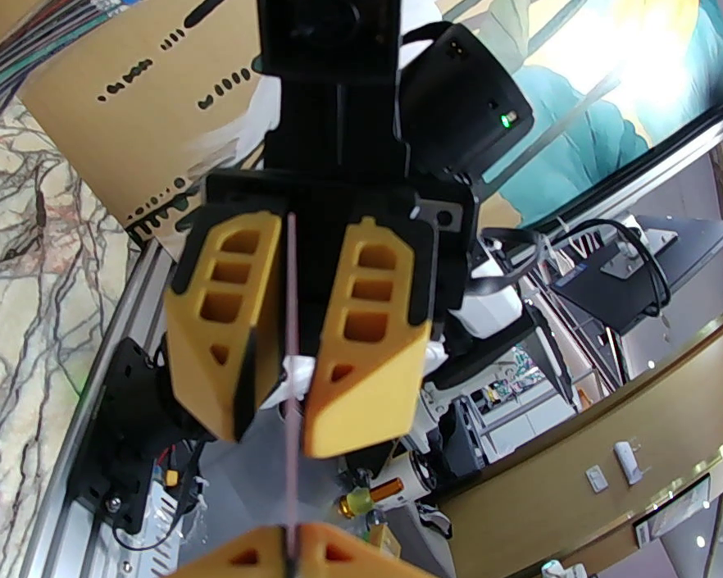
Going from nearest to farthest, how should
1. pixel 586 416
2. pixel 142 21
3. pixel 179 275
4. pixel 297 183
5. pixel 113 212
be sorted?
pixel 179 275 < pixel 297 183 < pixel 142 21 < pixel 113 212 < pixel 586 416

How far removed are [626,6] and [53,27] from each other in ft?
2.331

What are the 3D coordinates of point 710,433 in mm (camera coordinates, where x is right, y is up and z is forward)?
(2054, -826, 2550)

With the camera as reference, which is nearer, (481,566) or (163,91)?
(163,91)

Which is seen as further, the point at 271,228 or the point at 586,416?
the point at 586,416

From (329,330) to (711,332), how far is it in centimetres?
363.2

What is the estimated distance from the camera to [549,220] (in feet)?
2.459

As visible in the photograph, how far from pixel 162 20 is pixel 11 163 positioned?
24.4 cm

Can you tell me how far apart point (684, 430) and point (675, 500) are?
41.7cm

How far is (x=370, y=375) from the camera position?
0.122 m

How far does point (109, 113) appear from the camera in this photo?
58.6cm

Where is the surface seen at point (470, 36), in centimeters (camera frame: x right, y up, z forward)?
(5.2, 11.3, 22.5)

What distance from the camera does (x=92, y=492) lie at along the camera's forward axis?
34.8cm

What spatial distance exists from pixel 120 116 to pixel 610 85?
0.655 m

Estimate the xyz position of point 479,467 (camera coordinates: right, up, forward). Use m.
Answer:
(0.752, -1.100, 3.216)

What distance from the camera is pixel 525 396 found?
14.728 feet

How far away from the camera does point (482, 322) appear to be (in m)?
0.500

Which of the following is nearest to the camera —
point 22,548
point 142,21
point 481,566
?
point 22,548

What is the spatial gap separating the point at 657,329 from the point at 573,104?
4.367 meters

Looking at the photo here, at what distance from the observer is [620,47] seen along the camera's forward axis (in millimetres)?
644

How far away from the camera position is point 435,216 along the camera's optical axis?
18.4 cm

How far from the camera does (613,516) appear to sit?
2.593 metres
